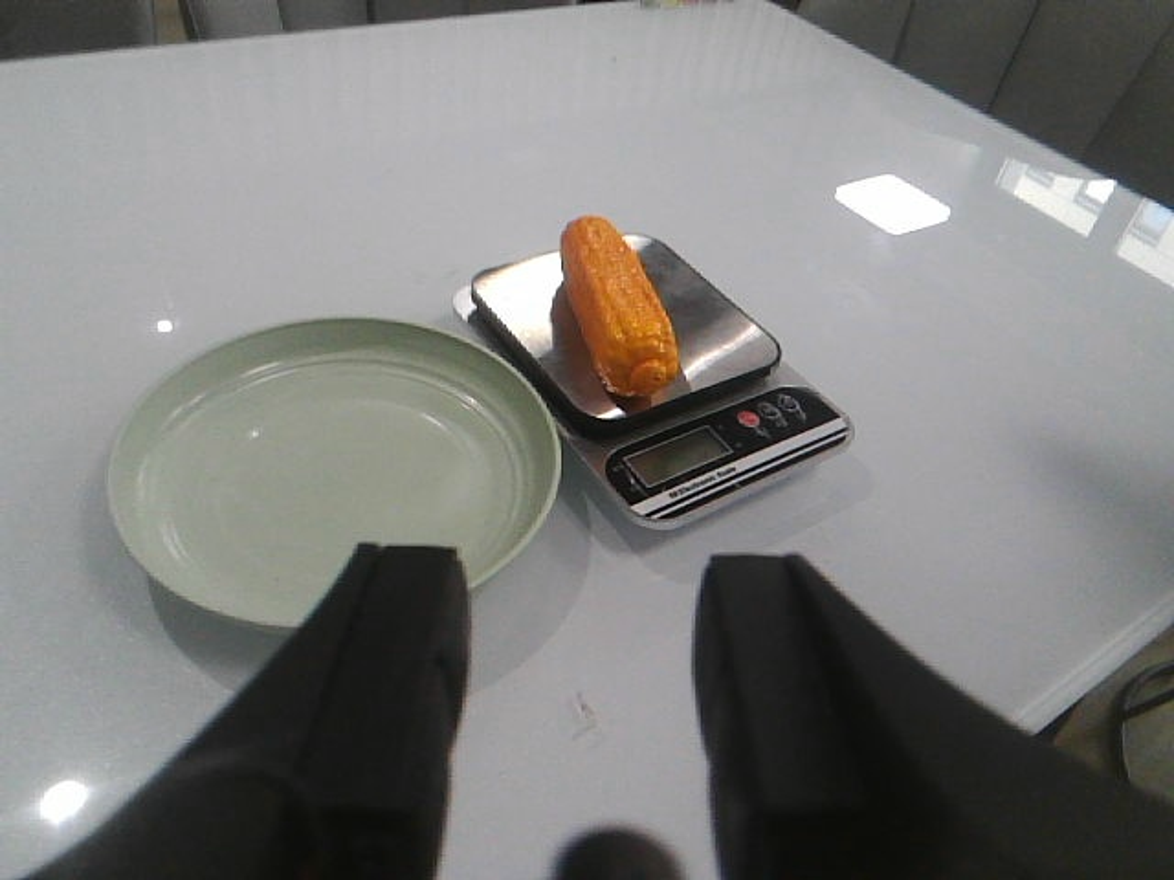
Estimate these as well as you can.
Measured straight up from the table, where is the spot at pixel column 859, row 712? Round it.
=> It's 10 inches up.
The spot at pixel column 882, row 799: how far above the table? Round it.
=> Its height is 10 inches.
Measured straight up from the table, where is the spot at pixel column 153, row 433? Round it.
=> It's 1 inch up.
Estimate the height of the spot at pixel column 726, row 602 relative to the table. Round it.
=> Its height is 10 inches.
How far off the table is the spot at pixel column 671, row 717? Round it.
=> It's 0 inches up.
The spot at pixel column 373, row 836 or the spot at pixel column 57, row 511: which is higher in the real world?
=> The spot at pixel column 373, row 836 is higher.
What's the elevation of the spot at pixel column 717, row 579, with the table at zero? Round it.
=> It's 10 inches up.
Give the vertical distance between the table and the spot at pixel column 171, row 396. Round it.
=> It's 1 inch up.
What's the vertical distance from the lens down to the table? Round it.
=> It's 13 inches up.
